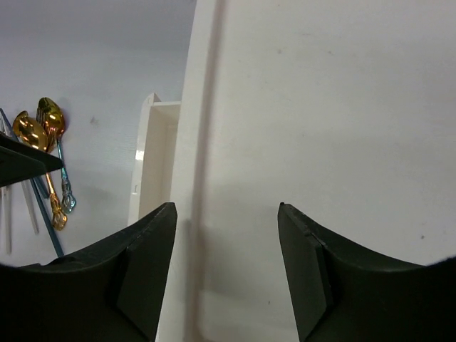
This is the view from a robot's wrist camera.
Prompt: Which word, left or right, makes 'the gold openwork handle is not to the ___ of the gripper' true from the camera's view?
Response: right

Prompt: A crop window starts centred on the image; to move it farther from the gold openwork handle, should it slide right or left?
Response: right

